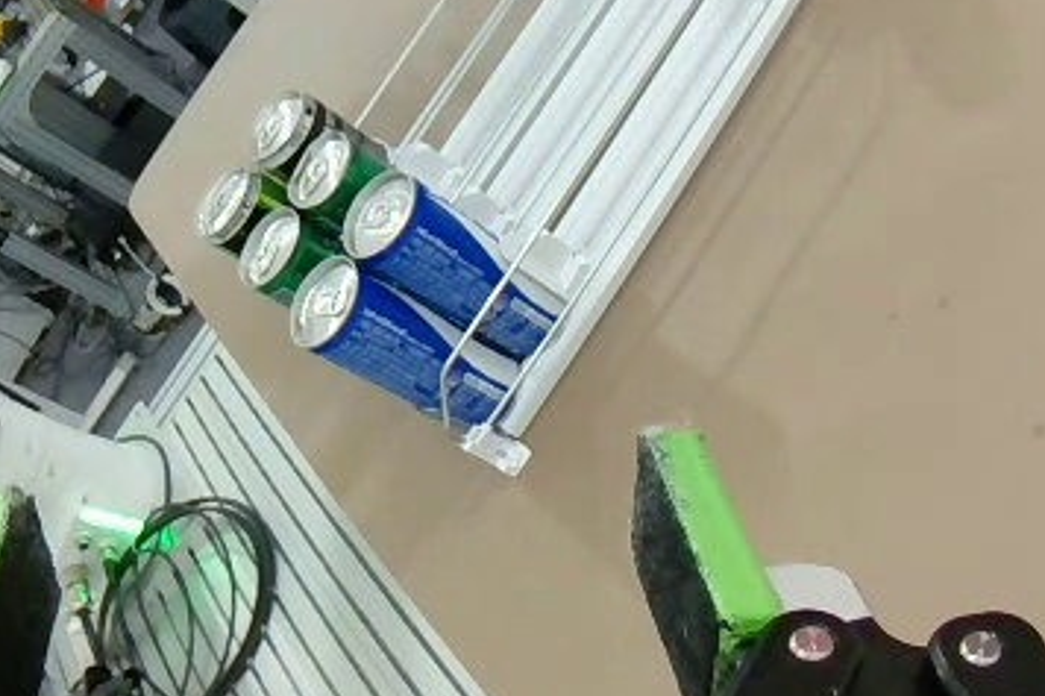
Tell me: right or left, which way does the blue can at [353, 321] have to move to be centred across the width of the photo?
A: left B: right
B: right
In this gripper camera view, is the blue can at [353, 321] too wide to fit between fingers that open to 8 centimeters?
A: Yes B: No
B: No
